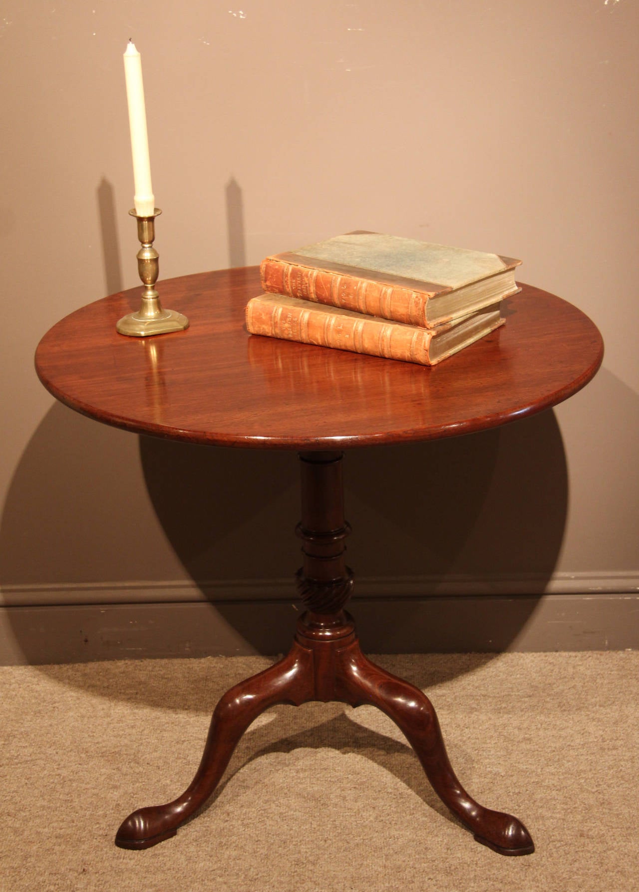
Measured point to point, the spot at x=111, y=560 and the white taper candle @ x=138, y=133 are 0.98 m apart.
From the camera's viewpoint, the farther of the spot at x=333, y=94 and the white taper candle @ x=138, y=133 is the spot at x=333, y=94.
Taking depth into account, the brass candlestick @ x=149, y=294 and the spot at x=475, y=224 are 0.65 m apart.
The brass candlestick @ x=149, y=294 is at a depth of 1.94 m.
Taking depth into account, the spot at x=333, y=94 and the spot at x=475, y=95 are 0.23 m apart.
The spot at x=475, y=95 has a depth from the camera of 2.25 m.
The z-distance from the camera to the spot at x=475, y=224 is 2.33 m.
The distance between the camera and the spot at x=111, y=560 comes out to 2.57 m.
